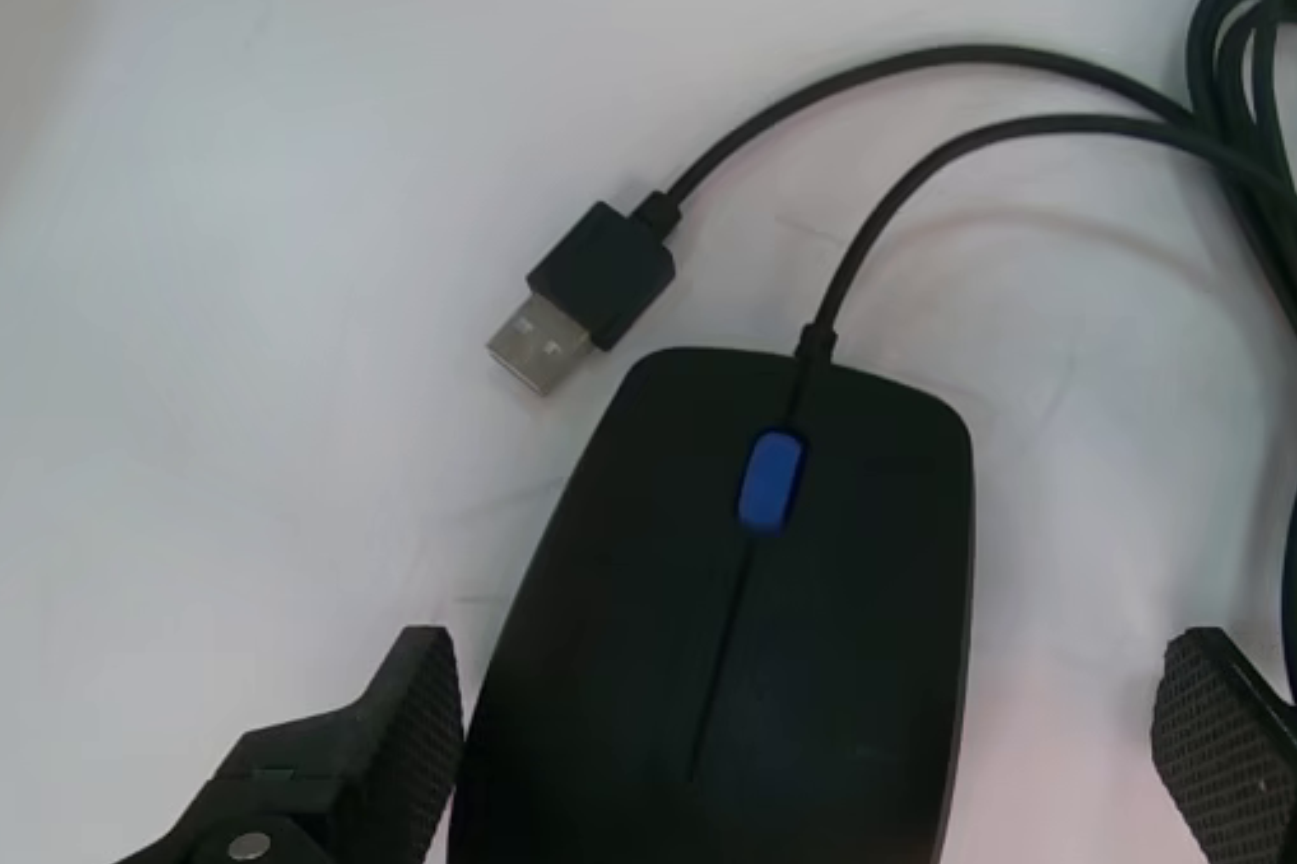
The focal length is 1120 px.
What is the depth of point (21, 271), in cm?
19.2
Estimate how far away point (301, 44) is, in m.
0.191
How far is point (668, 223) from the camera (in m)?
0.176
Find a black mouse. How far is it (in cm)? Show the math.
Position in the image: (717, 712)
Opposite edges: (479, 701), (949, 790)
Size in pixels = sqrt((949 - 479)^2 + (790 - 701)^2) = 478 px
Real size ≈ 5.7 cm
Distance from the camera = focal length * real size / size in pixels = 1120 * 5.7 / 478 = 13.4 cm
